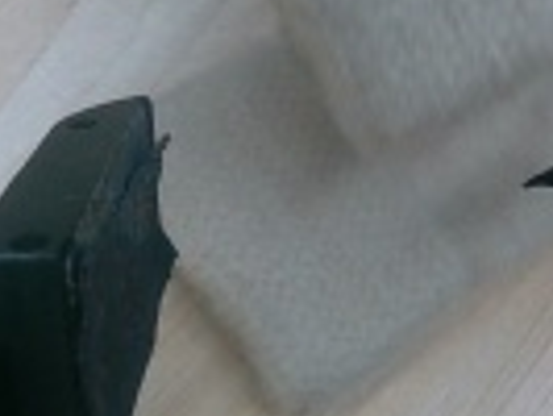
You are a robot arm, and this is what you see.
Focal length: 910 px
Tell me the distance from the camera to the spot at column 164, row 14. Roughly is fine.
23 centimetres
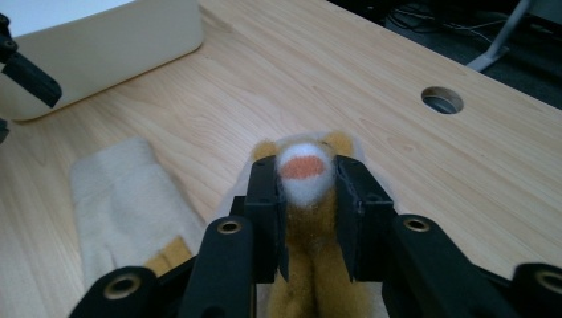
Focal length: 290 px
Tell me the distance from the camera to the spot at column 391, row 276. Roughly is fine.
7 centimetres
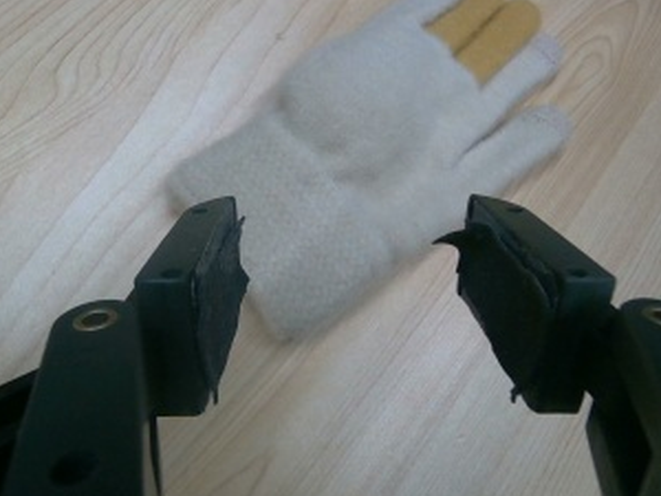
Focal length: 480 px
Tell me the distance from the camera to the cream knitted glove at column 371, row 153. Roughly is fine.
19 centimetres
